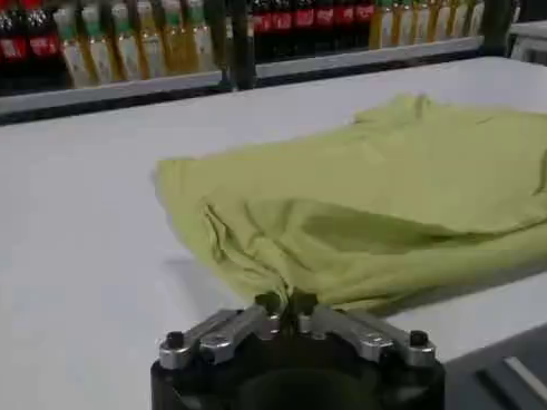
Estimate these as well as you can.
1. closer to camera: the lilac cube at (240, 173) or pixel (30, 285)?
Not found.
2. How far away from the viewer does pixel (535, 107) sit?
57 centimetres.
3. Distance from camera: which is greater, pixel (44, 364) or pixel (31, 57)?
Pixel (31, 57).
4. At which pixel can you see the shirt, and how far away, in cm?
(407, 189), 37 centimetres
